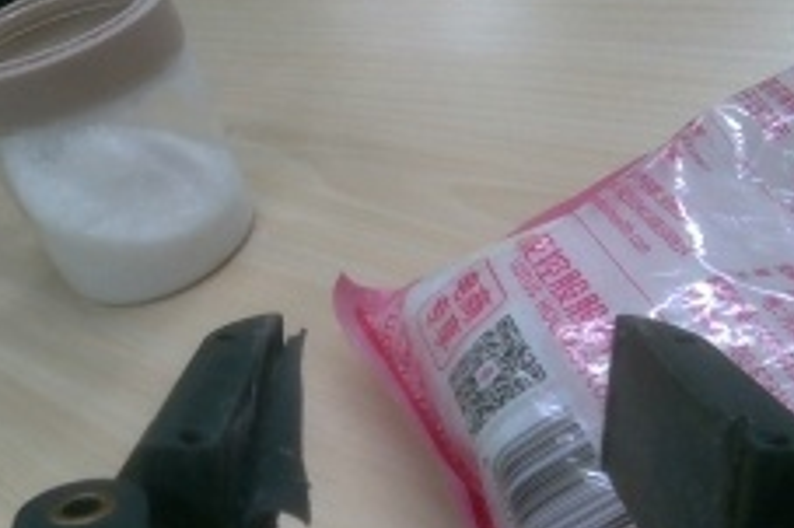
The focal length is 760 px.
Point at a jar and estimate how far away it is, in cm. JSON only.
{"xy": [64, 78], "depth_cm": 22.5}
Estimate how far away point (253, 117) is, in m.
0.375
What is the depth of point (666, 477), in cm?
8.4
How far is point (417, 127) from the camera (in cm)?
33.1
